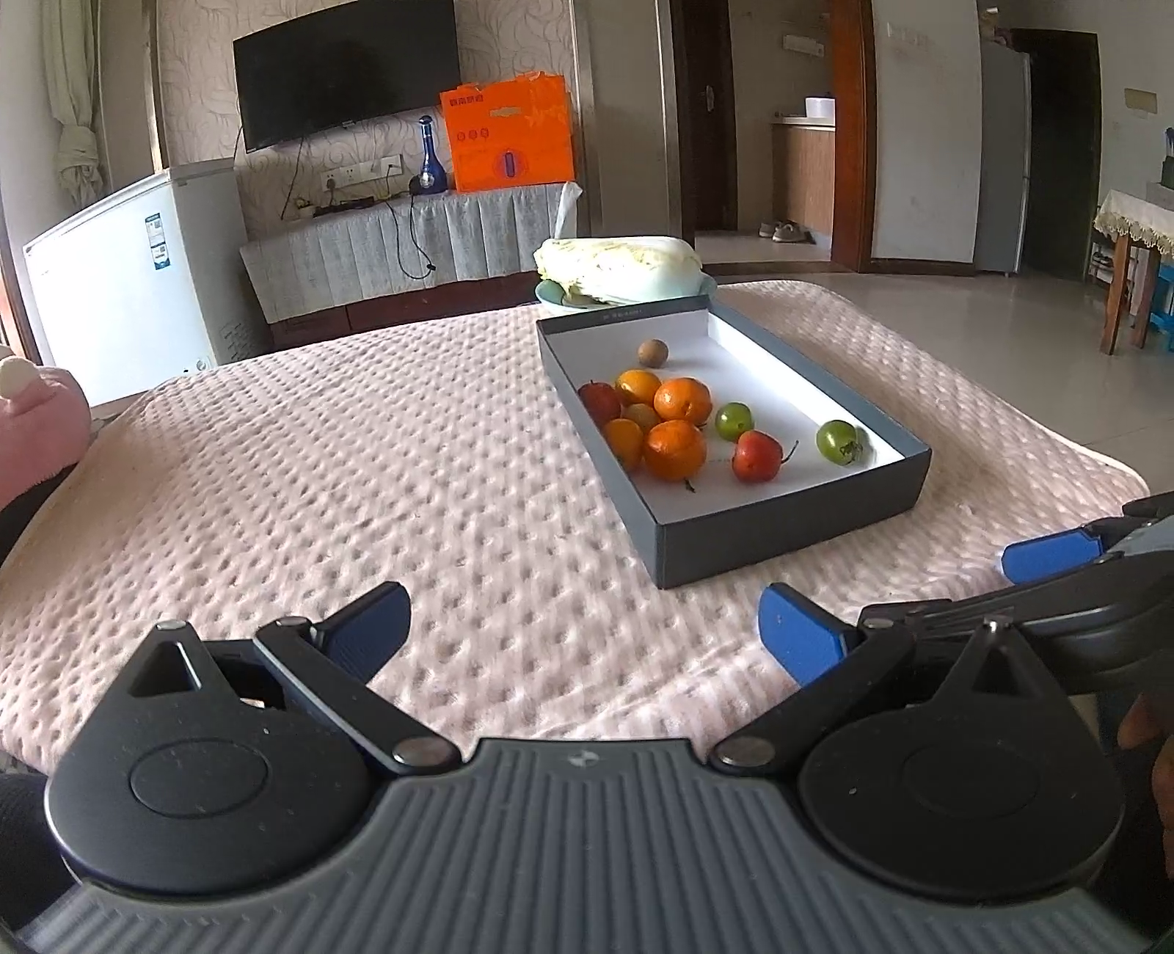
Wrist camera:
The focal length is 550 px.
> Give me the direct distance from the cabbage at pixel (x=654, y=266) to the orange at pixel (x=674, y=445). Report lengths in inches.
approx. 11.4 in
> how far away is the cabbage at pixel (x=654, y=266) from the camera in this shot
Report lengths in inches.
approx. 21.2 in
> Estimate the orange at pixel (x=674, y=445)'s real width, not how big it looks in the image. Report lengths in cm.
approx. 3.8 cm
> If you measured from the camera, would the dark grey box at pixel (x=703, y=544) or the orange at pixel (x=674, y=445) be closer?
the dark grey box
